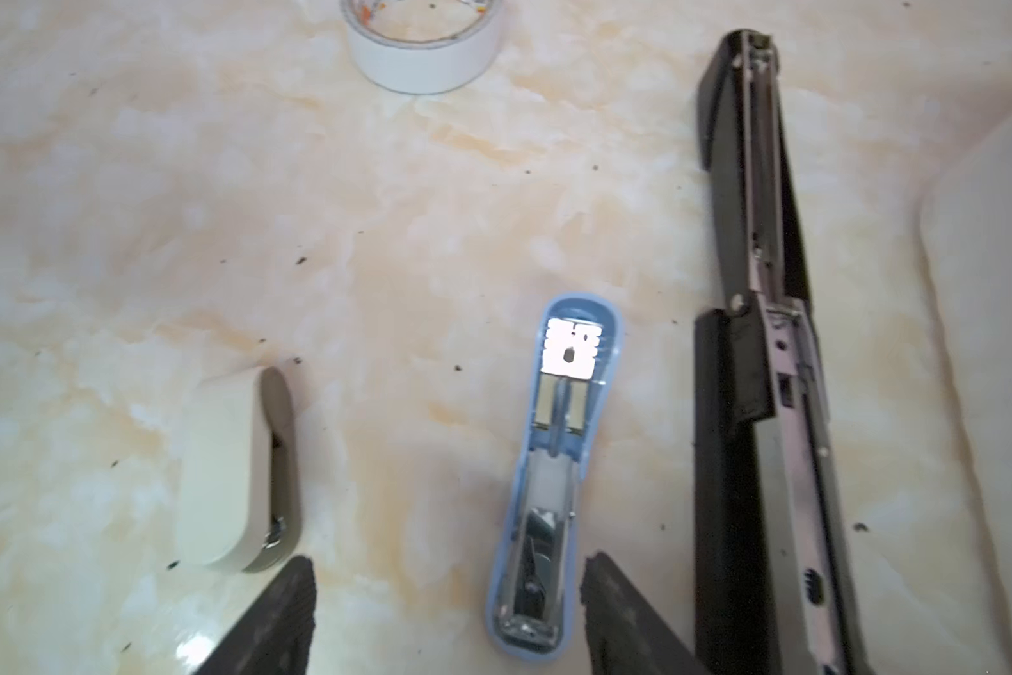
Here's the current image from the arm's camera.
### Reading this photo right to left, which comes first, the long black stapler at (765,347) or the small white stapler at (232,467)?
the long black stapler

### In image terms, which way, left or right, should the gripper shift to go from the small blue stapler at (555,480) over to the small white stapler at (232,467)?
left

### Scanning the picture right to left like Arabic text, which would you reach first, the long black stapler at (765,347) or the small blue stapler at (555,480)?
the long black stapler

